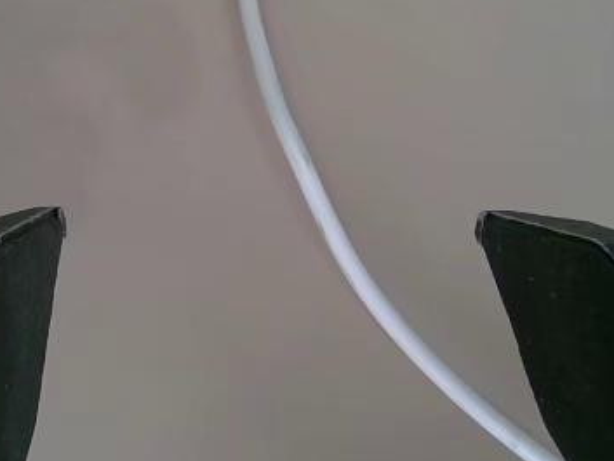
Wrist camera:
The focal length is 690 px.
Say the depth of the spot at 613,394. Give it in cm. 8.0
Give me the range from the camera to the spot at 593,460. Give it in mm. 85
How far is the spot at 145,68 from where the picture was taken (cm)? 21.6
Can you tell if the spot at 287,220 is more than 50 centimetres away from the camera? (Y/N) N.
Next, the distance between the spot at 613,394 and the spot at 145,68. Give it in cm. 17.5
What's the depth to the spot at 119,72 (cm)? 21.3
